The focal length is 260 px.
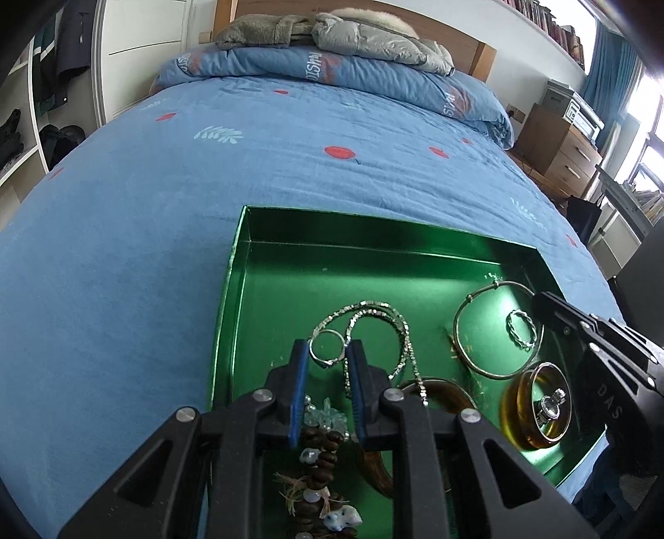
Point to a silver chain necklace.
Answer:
[372, 311]

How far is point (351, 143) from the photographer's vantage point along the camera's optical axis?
350mm

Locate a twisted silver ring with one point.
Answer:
(521,328)

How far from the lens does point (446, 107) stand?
761mm

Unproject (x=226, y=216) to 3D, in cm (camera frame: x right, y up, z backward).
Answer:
(-8.6, 5.3, -19.9)

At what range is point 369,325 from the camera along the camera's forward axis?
15.8 cm

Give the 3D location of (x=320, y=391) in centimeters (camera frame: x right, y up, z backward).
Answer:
(-0.4, -6.0, -12.7)

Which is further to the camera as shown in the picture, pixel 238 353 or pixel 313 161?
pixel 313 161

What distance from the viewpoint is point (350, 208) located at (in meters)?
0.23

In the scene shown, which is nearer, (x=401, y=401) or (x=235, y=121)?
(x=401, y=401)

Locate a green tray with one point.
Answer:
[245,265]

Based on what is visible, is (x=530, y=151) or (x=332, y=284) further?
(x=530, y=151)

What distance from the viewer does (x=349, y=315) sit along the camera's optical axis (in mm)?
160

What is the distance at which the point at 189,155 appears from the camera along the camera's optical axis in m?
0.26

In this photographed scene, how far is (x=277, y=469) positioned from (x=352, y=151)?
363 millimetres

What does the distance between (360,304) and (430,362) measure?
0.06 metres

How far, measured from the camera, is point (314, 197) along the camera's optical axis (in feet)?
0.77

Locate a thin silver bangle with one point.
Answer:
[494,328]

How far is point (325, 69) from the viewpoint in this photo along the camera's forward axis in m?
0.68

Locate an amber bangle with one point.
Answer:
(535, 409)

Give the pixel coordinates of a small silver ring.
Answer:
(326, 347)

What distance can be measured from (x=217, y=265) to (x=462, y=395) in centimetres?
17.9

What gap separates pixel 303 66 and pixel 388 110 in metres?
0.39
